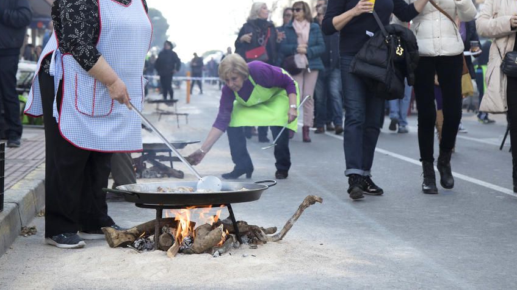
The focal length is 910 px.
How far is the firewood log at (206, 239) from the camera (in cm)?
473.8
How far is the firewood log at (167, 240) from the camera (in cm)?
481.4
